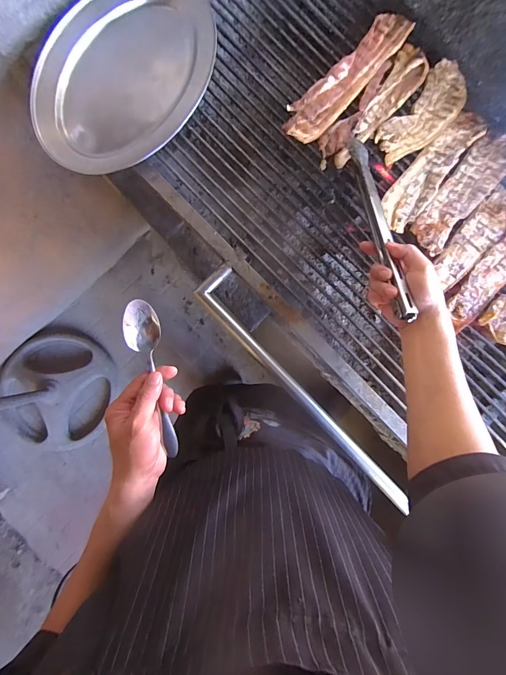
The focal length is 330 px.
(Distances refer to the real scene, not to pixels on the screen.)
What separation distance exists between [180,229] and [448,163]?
0.511m

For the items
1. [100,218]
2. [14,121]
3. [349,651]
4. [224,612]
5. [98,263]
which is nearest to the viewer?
[349,651]

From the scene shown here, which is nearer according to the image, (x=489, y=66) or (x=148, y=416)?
(x=148, y=416)

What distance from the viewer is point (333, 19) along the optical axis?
602 millimetres

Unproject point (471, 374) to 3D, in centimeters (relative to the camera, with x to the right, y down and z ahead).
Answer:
(37.7, 6.3, 57.9)

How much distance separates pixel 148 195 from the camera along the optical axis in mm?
642

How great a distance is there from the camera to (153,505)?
0.383 metres

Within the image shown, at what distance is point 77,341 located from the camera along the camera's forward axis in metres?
1.393

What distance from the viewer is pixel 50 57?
0.539 meters

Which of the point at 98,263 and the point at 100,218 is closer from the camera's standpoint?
the point at 100,218

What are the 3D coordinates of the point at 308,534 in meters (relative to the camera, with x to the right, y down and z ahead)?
(0.048, 0.170, 0.290)

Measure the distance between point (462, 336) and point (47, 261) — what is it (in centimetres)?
118.8

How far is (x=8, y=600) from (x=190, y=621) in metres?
1.717

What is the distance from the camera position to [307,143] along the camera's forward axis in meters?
0.585

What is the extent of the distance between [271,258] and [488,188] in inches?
16.08

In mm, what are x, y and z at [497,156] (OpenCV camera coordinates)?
(442, -328, 598)

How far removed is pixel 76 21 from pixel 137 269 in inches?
36.75

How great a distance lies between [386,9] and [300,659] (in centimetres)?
92.6

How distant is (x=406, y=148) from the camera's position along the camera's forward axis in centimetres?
58.9

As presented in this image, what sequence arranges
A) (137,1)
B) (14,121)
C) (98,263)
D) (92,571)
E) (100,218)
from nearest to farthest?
(92,571) → (137,1) → (14,121) → (100,218) → (98,263)

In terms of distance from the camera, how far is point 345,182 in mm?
593

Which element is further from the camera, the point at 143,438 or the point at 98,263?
the point at 98,263

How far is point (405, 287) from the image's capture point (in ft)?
1.504
